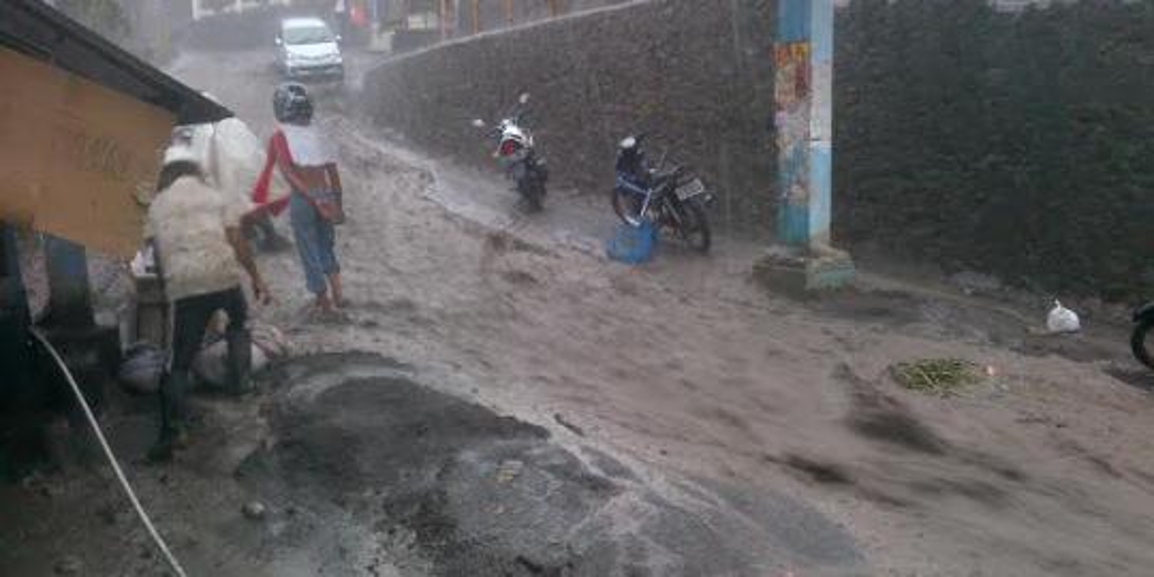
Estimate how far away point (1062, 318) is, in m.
9.617
